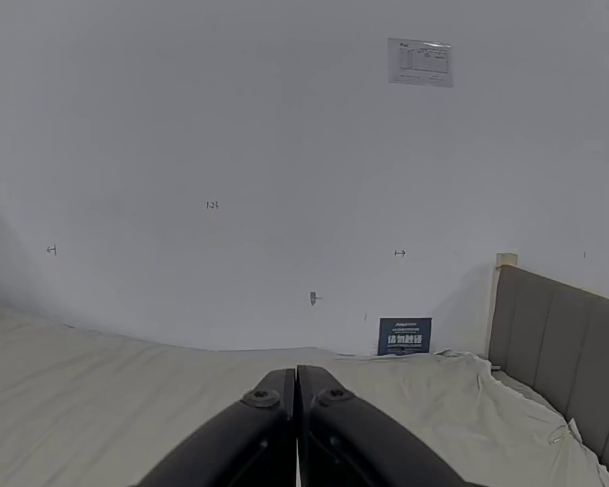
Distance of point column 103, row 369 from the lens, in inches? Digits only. 36.1
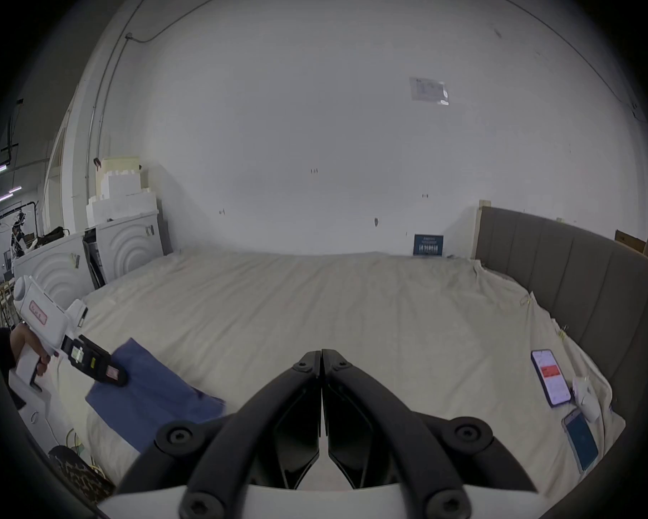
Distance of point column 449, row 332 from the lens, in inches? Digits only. 16.5
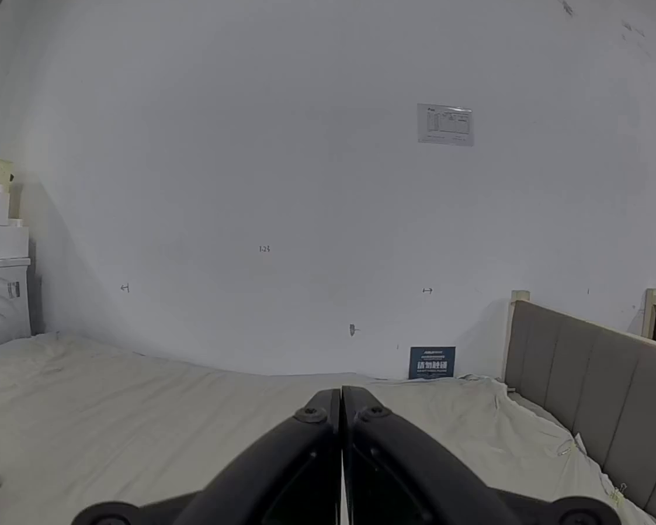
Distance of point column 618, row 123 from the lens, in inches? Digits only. 42.0
